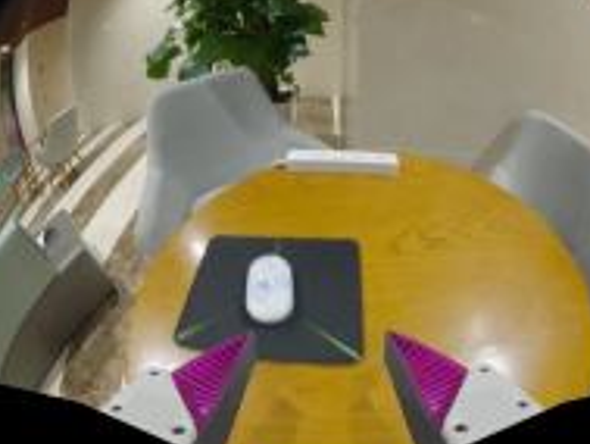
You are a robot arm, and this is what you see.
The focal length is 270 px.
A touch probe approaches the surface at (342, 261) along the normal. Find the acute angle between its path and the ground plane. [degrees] About 90 deg.
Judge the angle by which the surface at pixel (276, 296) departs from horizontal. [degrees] About 9 deg.
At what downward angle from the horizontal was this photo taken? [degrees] About 43 deg.
